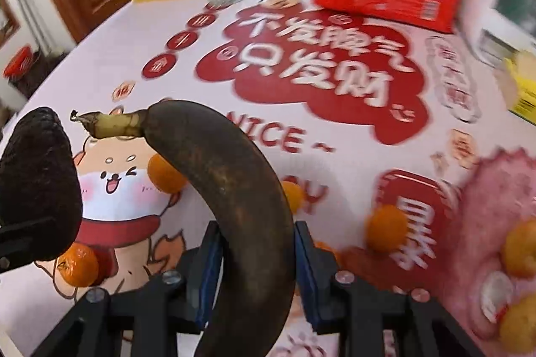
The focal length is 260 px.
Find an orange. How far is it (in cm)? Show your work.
Pixel: (165, 177)
Endpoints: (148, 162), (180, 190)
Span in pixels = sqrt((180 - 148)**2 + (190 - 162)**2) = 43 px
Real span ~ 3.9 cm
Distance = focal length * real span / span in pixels = 260 * 3.9 / 43 = 23.6 cm
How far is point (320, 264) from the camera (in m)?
0.084
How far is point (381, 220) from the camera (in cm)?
18.4
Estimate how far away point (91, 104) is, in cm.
32.9
